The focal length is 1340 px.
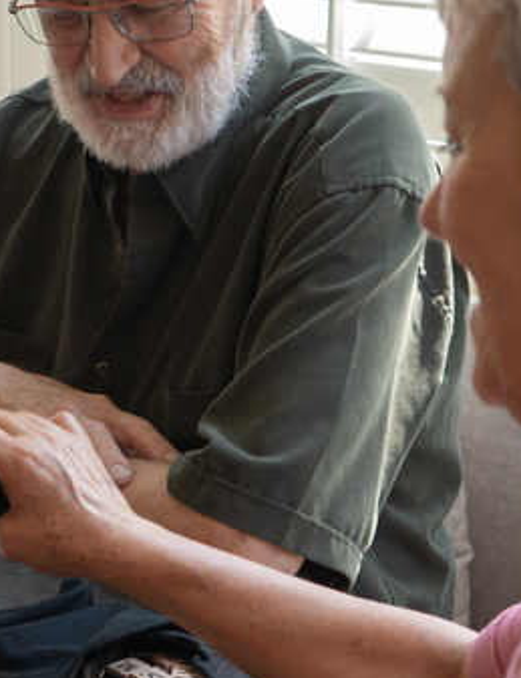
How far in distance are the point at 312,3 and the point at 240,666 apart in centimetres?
175

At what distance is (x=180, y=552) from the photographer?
1060 millimetres

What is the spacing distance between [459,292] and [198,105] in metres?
0.37

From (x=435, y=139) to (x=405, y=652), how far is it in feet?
4.93

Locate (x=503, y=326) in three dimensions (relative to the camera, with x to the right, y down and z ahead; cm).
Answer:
(11, -1, 63)

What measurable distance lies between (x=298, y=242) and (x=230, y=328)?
135 millimetres

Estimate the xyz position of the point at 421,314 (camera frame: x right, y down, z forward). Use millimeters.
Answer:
(177, -26, 1489)

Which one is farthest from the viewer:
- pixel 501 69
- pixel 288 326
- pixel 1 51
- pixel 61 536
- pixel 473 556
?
pixel 1 51

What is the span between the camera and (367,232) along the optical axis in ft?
4.47

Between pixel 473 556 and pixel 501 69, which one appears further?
pixel 473 556

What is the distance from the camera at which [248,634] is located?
102 cm

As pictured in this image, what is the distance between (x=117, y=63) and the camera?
153cm

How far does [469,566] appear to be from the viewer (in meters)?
1.93

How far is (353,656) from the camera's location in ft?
3.30

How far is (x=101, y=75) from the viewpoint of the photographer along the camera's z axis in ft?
4.98

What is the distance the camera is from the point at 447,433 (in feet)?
5.03

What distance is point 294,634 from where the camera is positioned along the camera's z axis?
40.0 inches

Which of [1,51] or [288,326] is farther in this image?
[1,51]

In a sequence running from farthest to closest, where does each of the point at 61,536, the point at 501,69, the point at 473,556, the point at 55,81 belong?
the point at 473,556
the point at 55,81
the point at 61,536
the point at 501,69

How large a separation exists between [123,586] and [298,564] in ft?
0.72

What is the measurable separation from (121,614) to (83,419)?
1.26 ft

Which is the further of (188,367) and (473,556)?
(473,556)

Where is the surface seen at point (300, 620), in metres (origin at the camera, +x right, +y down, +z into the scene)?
(0.03, 0.22, 1.02)
